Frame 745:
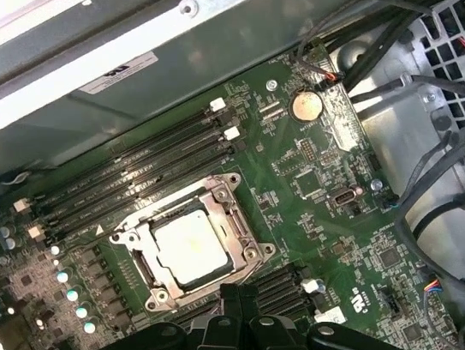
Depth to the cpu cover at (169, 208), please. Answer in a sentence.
Measured from the camera, the cpu cover at (169, 208) is 9.3 in away.
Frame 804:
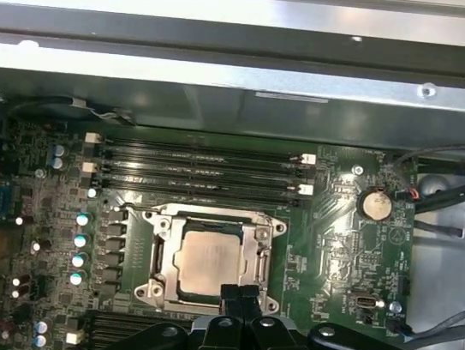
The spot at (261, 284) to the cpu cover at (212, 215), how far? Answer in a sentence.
The spot at (261, 284) and the cpu cover at (212, 215) sit about 2.3 in from each other.
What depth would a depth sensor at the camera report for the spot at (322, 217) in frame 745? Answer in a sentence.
Measured from the camera, the spot at (322, 217) in frame 745 is 9.6 in away.
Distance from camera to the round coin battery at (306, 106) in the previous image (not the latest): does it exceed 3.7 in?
Yep.
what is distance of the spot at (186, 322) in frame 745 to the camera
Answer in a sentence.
Measured from the camera, the spot at (186, 322) in frame 745 is 9.7 in away.
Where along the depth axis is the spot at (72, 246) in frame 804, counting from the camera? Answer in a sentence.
In camera coordinates, the spot at (72, 246) in frame 804 has a depth of 9.4 in.
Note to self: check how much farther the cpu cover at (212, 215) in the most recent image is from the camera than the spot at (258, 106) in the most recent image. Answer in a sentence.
Behind the spot at (258, 106) in the most recent image, at a greater camera distance, sits the cpu cover at (212, 215) in the most recent image, by 3.0 in.
